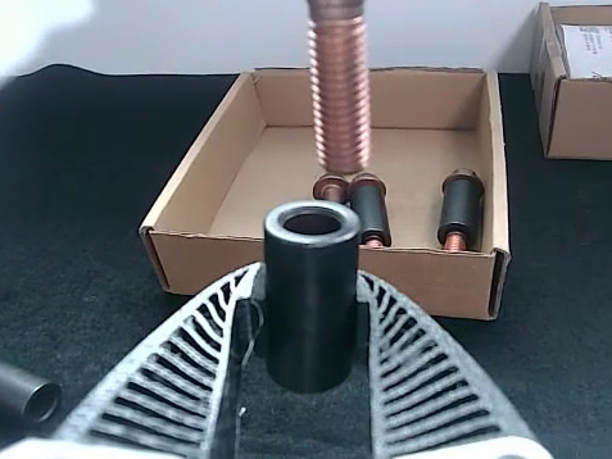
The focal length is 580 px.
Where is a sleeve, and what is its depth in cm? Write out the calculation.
Position in the image: (312, 339)
Endpoints: (309, 393), (312, 203)
Size in the image = sqrt((312 - 309)^2 + (393 - 203)^2) = 190 px
Real size: about 4.0 cm
Depth = focal length * real size / size in the image = 580 * 4.0 / 190 = 12.2 cm
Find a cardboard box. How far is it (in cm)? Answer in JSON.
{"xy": [208, 246], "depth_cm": 24.4}
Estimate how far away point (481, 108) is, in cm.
33.0
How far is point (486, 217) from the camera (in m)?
0.259
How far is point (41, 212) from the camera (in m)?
0.333
